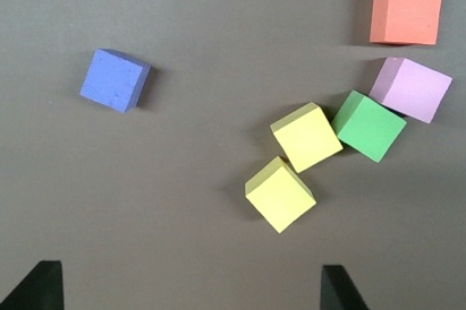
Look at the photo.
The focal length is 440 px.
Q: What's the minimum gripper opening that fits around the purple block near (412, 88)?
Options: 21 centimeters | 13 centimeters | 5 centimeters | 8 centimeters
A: 8 centimeters
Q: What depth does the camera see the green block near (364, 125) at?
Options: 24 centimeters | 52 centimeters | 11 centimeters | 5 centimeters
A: 52 centimeters
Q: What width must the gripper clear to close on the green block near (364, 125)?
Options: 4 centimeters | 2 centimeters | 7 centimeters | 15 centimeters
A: 7 centimeters
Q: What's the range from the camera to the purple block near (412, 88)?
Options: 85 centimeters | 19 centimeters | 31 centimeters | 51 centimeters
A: 51 centimeters
